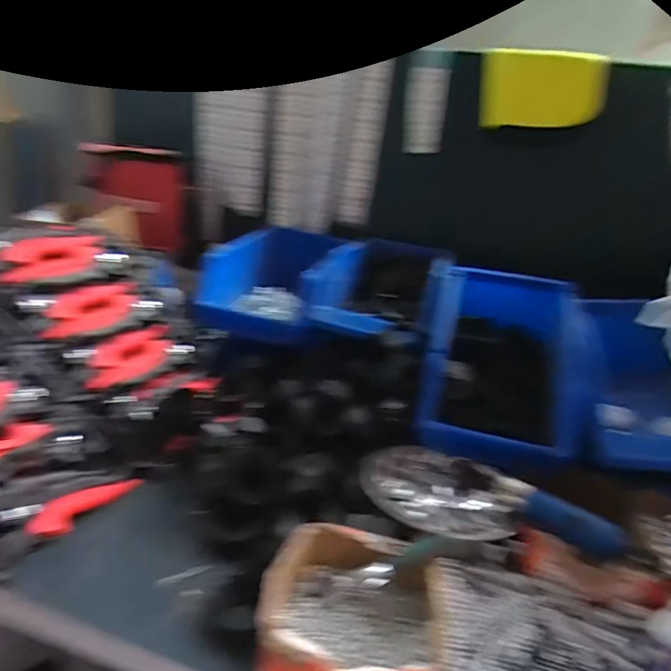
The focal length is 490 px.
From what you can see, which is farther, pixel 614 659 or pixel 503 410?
pixel 503 410

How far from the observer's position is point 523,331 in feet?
2.670

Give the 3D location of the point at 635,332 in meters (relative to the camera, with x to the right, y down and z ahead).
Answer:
(0.350, -0.004, 0.574)

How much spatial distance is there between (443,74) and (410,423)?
2.344ft

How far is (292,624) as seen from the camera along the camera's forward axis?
17.70 inches

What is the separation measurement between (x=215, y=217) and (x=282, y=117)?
28.8cm

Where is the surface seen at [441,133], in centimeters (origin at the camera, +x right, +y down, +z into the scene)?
(21.6, -41.0, 99.9)

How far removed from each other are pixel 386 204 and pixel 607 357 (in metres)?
0.620

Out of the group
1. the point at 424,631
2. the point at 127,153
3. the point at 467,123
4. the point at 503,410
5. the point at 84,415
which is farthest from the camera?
the point at 127,153

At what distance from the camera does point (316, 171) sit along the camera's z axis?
1.115m

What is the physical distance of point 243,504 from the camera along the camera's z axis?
60.1 cm

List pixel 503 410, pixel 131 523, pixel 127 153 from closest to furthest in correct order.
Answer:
pixel 131 523, pixel 503 410, pixel 127 153

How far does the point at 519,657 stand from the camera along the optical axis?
46.4cm

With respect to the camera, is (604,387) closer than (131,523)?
No

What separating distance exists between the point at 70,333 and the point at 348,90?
74.6 cm

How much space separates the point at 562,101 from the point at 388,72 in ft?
1.154

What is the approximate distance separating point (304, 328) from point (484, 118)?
1.790 ft

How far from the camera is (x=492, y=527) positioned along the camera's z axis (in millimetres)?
567

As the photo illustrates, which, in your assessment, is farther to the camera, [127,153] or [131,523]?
[127,153]

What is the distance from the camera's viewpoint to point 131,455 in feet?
2.197

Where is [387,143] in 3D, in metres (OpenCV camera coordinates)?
(0.113, -0.415, 1.064)

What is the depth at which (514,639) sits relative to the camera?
0.476 metres

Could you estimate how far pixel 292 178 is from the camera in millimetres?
1137
